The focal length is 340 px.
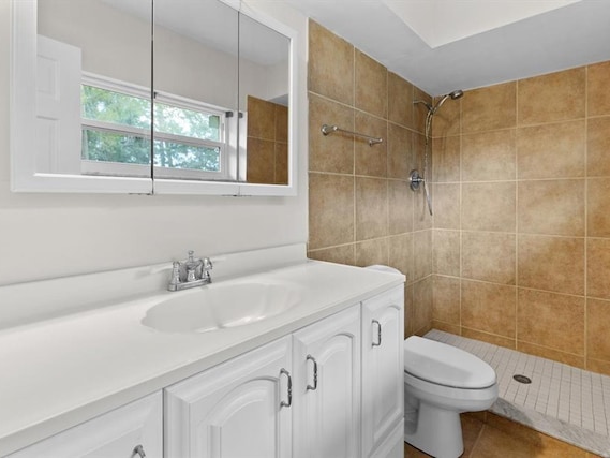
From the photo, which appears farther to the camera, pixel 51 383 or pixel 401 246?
pixel 401 246

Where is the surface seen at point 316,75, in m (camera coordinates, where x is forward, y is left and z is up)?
(1.69, -0.06, 0.77)

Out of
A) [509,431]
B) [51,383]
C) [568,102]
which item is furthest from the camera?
[568,102]

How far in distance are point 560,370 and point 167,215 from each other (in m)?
2.55

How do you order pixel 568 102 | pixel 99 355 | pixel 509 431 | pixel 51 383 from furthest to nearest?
pixel 568 102 → pixel 509 431 → pixel 99 355 → pixel 51 383

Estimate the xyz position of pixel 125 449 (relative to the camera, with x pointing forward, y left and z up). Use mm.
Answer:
(577, 297, -368)

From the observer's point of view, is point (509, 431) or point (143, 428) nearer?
point (143, 428)

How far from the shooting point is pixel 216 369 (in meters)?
0.70

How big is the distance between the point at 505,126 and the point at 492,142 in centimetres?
13

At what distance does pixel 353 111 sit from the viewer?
1.92 m

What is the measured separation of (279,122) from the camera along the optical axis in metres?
1.50

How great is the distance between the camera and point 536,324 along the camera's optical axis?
7.60ft

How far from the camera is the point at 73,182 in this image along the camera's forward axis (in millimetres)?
927

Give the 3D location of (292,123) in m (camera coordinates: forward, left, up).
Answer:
(1.53, 0.06, 0.47)

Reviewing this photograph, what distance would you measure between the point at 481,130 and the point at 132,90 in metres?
2.37

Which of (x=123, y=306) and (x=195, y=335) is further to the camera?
(x=123, y=306)

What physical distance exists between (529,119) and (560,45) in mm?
540

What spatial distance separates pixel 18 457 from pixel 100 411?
0.32 ft

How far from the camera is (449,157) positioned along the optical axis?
2662 mm

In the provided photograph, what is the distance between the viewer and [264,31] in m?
1.44

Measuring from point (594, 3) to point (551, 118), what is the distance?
88 centimetres

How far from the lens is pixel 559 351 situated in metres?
2.24

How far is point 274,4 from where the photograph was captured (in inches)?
59.3
